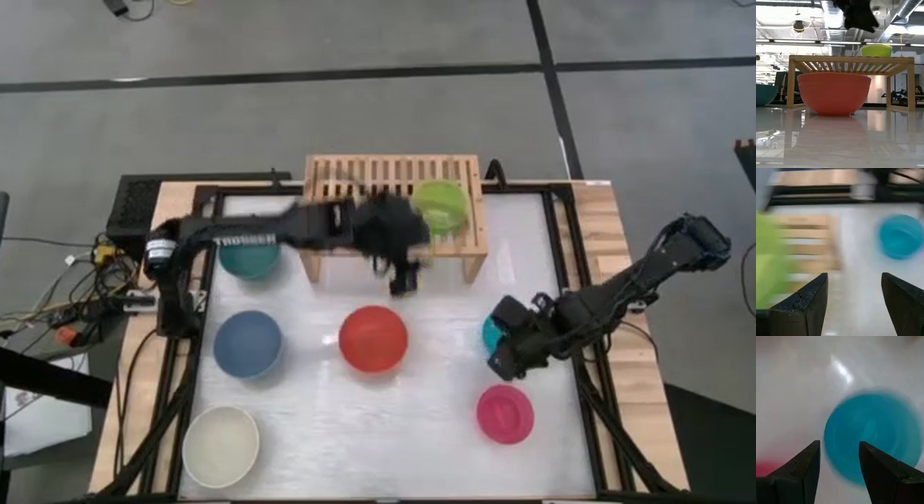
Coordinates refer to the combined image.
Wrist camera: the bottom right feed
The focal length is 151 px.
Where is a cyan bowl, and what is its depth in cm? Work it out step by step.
Pixel: (875, 433)
Edges: (826, 453), (917, 419)
Apparent size = sqrt((917 - 826)^2 + (453 - 419)^2) = 97 px
Real size ≈ 16.5 cm
Distance = focal length * real size / apparent size = 151 * 16.5 / 97 = 25.7 cm
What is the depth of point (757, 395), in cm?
25.7
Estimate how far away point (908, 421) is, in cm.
24.9
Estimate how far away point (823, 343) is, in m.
0.24
